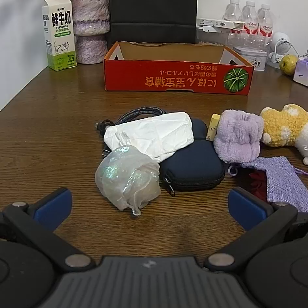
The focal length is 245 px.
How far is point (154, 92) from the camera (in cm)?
52.9
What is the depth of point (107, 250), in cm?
20.3
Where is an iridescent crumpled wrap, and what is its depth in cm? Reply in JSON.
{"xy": [127, 177], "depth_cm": 21.7}
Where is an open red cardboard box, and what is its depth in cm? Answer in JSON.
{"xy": [177, 76], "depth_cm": 51.0}
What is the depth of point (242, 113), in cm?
32.0
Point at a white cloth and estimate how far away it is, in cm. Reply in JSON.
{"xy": [152, 134], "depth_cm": 30.8}
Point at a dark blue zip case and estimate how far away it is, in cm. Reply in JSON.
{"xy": [192, 171], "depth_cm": 26.6}
